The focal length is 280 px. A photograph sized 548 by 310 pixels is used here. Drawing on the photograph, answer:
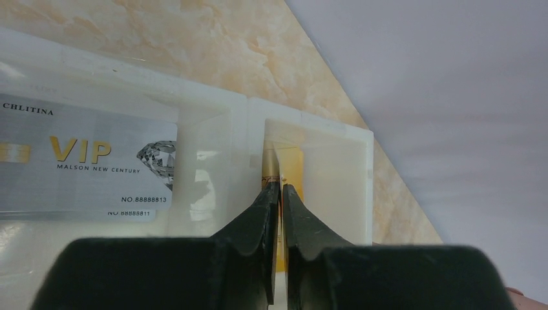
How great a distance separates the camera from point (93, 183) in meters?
0.147

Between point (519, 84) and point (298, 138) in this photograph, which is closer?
point (298, 138)

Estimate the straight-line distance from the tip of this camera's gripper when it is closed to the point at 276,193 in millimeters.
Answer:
19

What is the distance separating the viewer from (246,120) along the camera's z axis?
0.149 metres

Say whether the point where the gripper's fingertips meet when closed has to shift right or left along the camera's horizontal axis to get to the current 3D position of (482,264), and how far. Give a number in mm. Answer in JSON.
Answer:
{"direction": "right", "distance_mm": 23}

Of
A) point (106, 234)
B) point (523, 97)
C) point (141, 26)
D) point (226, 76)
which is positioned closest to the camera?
point (106, 234)

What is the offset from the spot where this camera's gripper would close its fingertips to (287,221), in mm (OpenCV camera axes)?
(3, 3, -54)

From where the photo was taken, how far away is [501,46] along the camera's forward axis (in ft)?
0.756

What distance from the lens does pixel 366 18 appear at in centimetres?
26.2

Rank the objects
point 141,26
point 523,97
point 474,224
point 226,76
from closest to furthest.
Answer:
point 141,26 → point 226,76 → point 523,97 → point 474,224

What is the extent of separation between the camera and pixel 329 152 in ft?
0.790

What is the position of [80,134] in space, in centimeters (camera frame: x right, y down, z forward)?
(-10.3, -1.1, 14.4)

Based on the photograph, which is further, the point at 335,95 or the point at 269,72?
the point at 335,95

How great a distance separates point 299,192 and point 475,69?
0.197m

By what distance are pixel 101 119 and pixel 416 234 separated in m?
0.449

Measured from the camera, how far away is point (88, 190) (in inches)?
5.72

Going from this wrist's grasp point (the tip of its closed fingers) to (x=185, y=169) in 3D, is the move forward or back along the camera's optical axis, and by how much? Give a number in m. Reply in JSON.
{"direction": "forward", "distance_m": 0.025}

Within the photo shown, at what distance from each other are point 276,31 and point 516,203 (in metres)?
0.378

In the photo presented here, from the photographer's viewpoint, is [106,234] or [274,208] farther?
[106,234]

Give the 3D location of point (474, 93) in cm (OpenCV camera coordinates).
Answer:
(19.4, -6.1, 27.4)

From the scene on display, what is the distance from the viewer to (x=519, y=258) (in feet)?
1.476

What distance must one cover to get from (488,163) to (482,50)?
15.9 cm

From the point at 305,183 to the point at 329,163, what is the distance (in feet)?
0.105

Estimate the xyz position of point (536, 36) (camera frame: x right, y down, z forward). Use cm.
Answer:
(20.0, -9.2, 21.5)

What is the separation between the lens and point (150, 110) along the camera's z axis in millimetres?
149

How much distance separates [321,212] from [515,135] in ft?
0.747

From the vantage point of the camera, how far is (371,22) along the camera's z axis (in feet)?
0.861
